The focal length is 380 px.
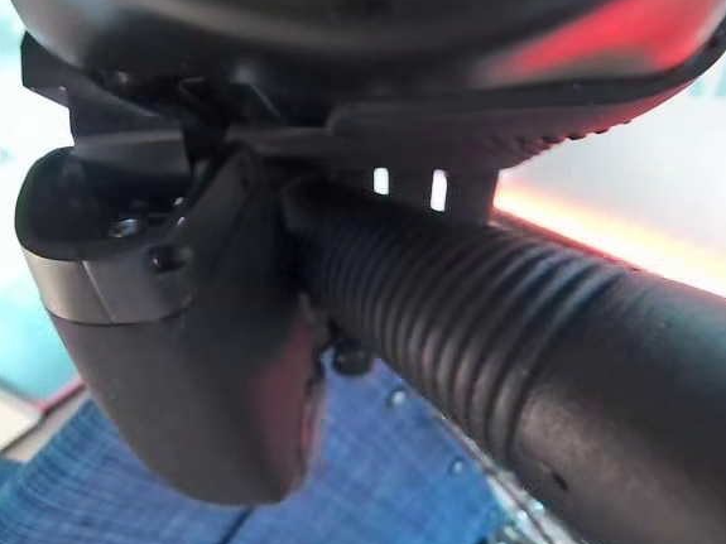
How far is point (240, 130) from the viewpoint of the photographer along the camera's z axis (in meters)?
0.07

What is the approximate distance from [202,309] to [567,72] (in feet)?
0.21

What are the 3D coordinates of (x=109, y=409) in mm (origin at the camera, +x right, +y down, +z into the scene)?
(-42, 23, 62)

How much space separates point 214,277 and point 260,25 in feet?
0.11

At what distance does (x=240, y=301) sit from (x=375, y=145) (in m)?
0.04

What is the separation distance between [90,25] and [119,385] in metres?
0.05

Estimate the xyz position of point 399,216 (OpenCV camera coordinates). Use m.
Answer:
(0.007, -0.011, 0.074)

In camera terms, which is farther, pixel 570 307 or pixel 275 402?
pixel 275 402

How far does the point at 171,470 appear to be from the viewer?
0.07 metres

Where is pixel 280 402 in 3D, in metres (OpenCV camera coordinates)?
(-0.017, 0.027, 0.078)

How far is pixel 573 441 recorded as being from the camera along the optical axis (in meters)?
0.05

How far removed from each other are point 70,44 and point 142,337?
40 millimetres

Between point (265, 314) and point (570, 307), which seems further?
point (265, 314)

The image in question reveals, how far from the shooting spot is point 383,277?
68 millimetres

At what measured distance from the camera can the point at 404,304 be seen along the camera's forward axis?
6.3 centimetres

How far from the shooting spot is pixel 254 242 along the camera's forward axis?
0.227 ft

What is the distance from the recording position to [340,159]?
7.7 centimetres

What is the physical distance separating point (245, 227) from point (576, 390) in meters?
0.06

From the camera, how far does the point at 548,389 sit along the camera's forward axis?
4.8 cm

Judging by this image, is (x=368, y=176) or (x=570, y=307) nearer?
(x=570, y=307)

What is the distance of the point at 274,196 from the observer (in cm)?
7.7
